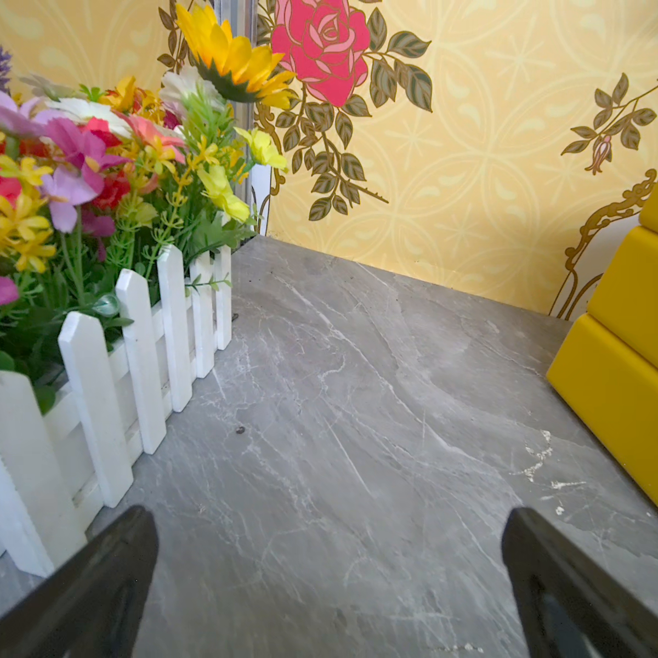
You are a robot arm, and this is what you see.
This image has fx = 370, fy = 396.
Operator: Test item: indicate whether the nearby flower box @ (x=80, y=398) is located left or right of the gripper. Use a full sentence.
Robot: To line up with the nearby flower box @ (x=80, y=398), the gripper must shift left.
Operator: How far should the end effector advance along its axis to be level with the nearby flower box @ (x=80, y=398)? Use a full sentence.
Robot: Measured along the approach axis, the fingertips are short of the nearby flower box @ (x=80, y=398) by 7.1cm.
